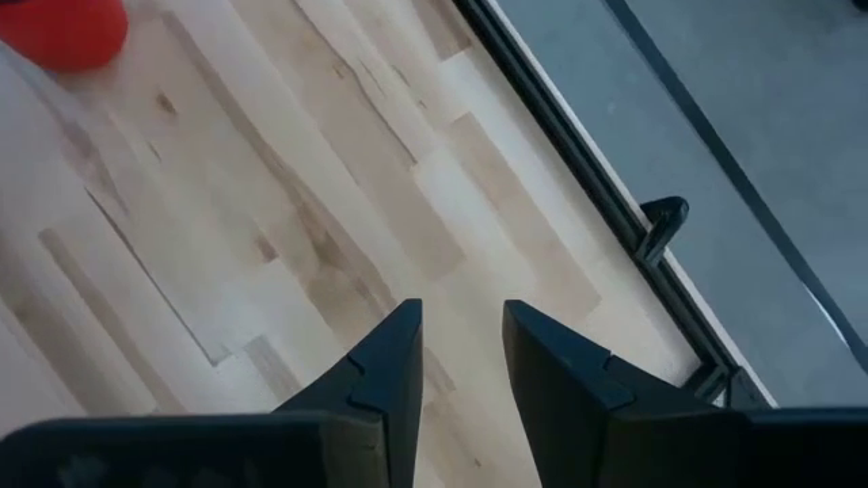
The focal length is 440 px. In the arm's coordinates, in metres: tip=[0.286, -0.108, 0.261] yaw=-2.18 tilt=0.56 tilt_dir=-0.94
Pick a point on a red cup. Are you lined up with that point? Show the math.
Red cup: at (64, 33)
Where the gripper would land: (378, 316)
Gap right in the image ~ -0.224 m
Gap up in the image ~ 0.189 m
Image right, in the arm's axes = (cos(yaw), sin(yaw)) = (cos(-2.18), sin(-2.18)) = (-0.572, -0.820)
Image up, in the arm's axes = (-sin(yaw), cos(yaw)) = (0.820, -0.572)
Move = gap right * image right + gap up * image up = -0.224 * (-0.572, -0.820) + 0.189 * (0.820, -0.572) = (0.283, 0.076) m
Target = tip + move = (0.286, -0.108) + (0.283, 0.076) = (0.569, -0.032) m
Distance to move = sqrt(0.283**2 + 0.076**2) = 0.293 m
Lined up (within 0.02 m)? 0.293 >= 0.02, so no
